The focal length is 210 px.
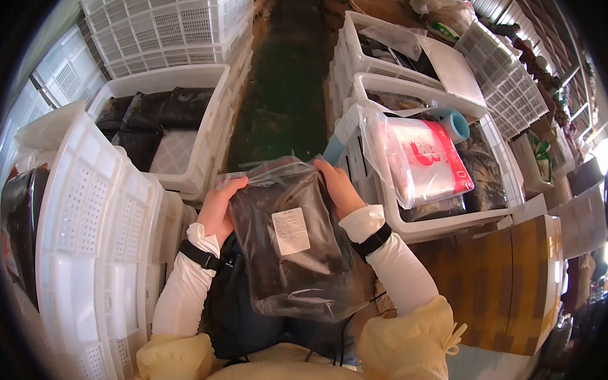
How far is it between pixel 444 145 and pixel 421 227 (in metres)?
0.249

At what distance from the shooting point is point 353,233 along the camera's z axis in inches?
12.56

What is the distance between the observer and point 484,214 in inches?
13.60

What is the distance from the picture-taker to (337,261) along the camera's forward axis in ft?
1.131

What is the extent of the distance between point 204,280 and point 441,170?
19.78 inches

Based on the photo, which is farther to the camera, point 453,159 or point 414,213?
point 453,159

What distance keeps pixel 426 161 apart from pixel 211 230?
43.1 cm

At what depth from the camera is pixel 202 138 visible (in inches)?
17.82

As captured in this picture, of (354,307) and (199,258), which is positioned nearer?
(199,258)

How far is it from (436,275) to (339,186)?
529 mm

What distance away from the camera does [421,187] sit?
350 millimetres

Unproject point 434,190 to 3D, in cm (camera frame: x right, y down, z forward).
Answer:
(26.2, -0.1, 35.4)

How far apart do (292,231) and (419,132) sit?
362 millimetres

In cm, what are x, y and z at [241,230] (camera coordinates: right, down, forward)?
(-9.8, 6.3, 30.9)

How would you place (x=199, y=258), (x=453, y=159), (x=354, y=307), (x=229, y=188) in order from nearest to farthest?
(x=199, y=258) < (x=229, y=188) < (x=354, y=307) < (x=453, y=159)

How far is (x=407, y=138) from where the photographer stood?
0.394 m

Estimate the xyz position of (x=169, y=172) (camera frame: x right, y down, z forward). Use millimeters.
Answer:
(-380, -53, 493)

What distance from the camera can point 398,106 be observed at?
475 millimetres

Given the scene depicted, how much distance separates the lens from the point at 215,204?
0.292 m

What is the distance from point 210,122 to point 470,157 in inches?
29.23

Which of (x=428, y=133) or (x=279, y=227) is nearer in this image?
(x=279, y=227)

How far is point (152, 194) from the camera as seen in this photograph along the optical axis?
0.269 metres

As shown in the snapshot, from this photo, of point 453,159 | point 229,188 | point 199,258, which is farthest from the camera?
point 453,159
